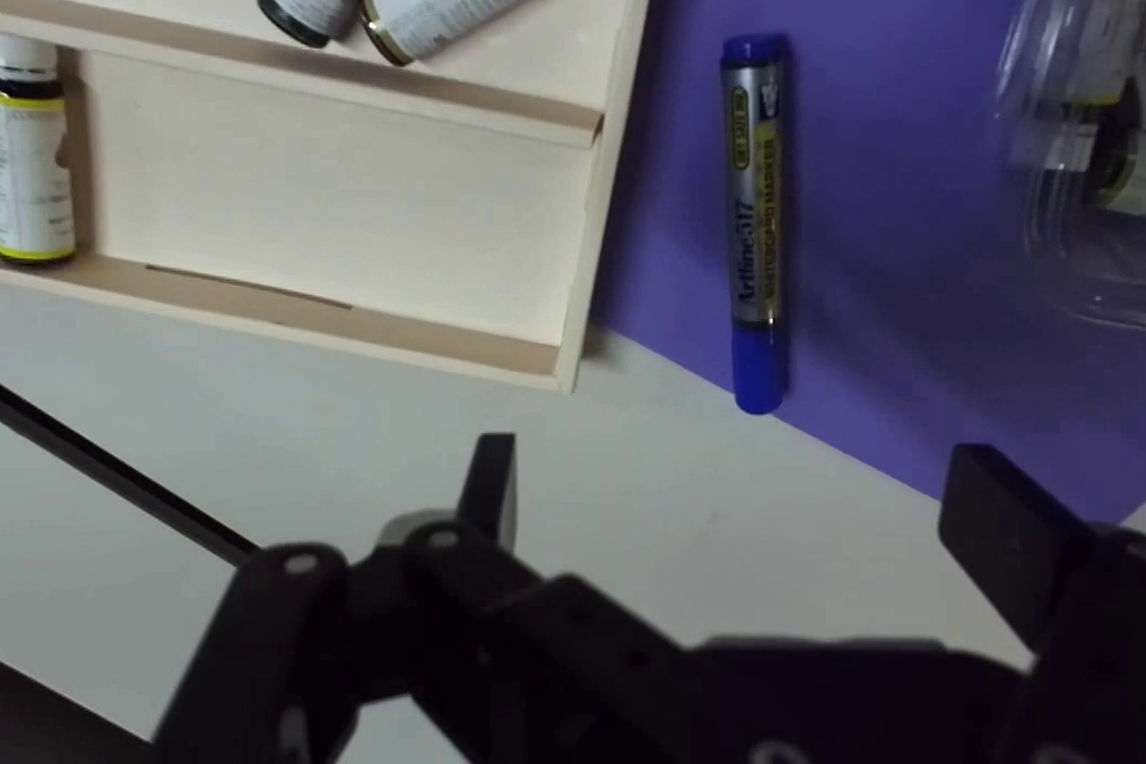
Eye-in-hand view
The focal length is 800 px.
- distance from camera to the tray: 28 cm
- the marker depth (from camera): 25 cm
- physical length of the marker: 13 cm
- the purple sheet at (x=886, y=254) camera distance: 27 cm
